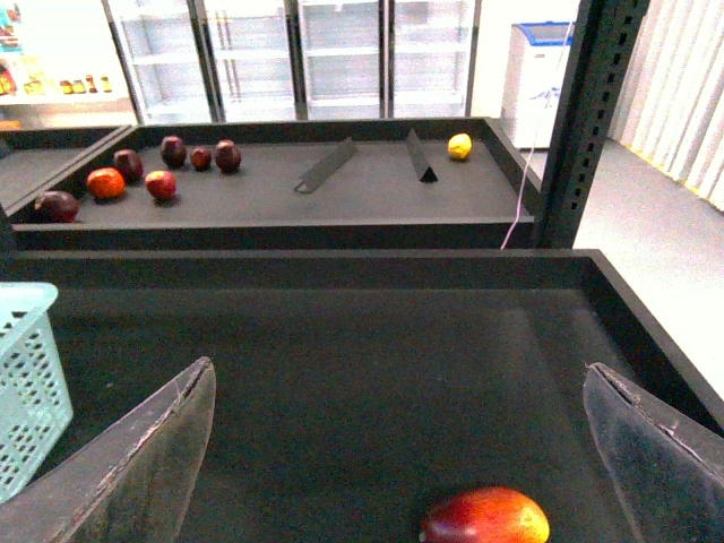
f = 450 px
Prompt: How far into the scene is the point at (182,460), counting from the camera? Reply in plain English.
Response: Measured from the camera, the point at (182,460) is 83 millimeters away.

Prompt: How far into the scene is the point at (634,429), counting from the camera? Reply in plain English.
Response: Measured from the camera, the point at (634,429) is 83 millimeters away.

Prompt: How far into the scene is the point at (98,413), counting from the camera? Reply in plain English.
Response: Measured from the camera, the point at (98,413) is 571 millimeters away.

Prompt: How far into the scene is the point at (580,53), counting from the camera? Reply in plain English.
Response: Measured from the camera, the point at (580,53) is 625 millimeters away.

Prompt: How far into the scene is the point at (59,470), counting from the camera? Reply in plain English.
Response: Measured from the camera, the point at (59,470) is 65 millimeters away.

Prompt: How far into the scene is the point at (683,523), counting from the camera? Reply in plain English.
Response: Measured from the camera, the point at (683,523) is 73 millimeters away.

